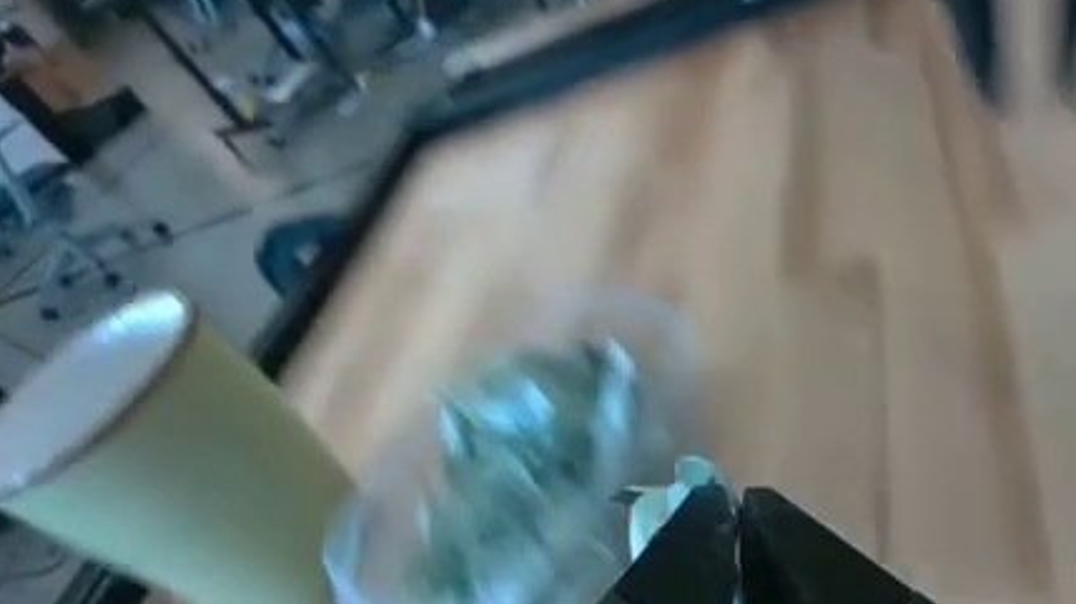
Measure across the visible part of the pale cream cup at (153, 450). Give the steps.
Real size ≈ 9.2 cm
Endpoints: (109, 564), (202, 326)
Size in pixels = sqrt((202 - 109)^2 + (564 - 326)^2) = 256 px
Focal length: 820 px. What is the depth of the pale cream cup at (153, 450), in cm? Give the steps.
Depth = focal length * real size / size in pixels = 820 * 9.2 / 256 = 29.5 cm
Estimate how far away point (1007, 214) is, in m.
0.319
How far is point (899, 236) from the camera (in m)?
0.338
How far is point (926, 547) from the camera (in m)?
0.238
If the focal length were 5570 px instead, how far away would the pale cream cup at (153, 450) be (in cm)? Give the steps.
Depth = focal length * real size / size in pixels = 5570 * 9.2 / 256 = 200.2 cm
